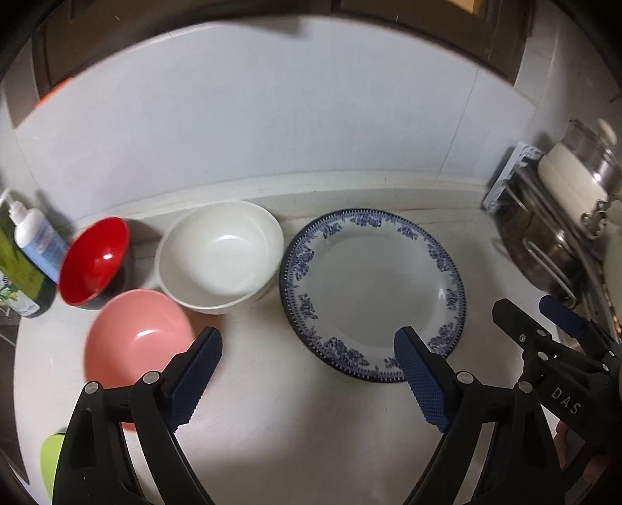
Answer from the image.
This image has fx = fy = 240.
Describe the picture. Dishes sit on a white counter against a tiled wall, with bottles on the left, pots on the right and black gripper parts in the foreground.
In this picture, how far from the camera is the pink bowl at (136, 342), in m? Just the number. 0.183
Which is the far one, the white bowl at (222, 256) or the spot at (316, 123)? white bowl at (222, 256)
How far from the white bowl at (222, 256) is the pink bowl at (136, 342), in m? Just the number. 0.136
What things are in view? There are three bowls, a patterned plate, bottles, metal pots and black gripper jaws.
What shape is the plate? The plate is round.
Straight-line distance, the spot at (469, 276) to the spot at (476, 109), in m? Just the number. 0.232
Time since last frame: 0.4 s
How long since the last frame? 0.4 s
